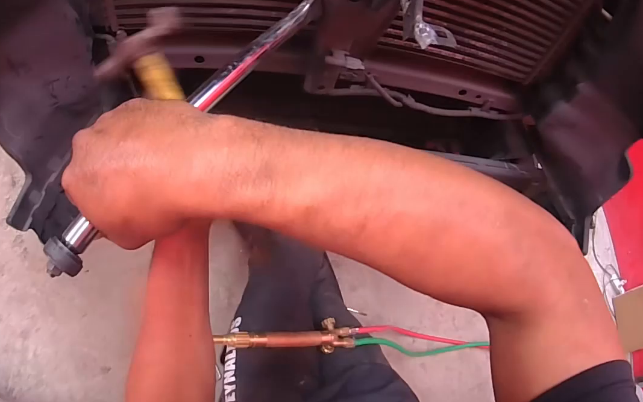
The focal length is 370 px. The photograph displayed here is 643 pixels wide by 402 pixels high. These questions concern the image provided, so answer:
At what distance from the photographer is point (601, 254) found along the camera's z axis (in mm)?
1332

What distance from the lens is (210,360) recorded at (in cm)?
33.3

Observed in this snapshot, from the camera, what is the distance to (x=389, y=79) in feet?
1.699

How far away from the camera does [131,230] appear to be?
0.653ft

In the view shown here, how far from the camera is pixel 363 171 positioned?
0.184m

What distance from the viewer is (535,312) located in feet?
0.577

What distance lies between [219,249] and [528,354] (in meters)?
0.895

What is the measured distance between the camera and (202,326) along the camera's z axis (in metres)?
0.328

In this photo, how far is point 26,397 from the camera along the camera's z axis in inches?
26.91

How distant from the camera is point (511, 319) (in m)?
0.194

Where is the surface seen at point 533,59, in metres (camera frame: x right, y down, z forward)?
(0.322, -0.218, 0.462)

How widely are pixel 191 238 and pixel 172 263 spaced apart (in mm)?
29

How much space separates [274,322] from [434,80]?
1.596 ft

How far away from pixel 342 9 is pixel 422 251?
0.270 meters

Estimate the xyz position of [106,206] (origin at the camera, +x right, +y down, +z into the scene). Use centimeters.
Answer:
(-12.4, 0.2, 18.8)

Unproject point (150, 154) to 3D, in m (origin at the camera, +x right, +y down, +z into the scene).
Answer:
(-0.092, -0.026, 0.183)
